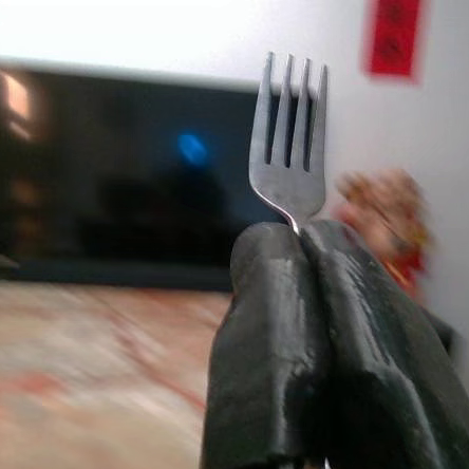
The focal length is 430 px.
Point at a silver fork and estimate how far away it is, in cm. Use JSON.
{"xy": [293, 190], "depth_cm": 11.5}
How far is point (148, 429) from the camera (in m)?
0.409
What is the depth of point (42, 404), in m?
0.435
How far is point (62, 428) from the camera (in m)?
0.398
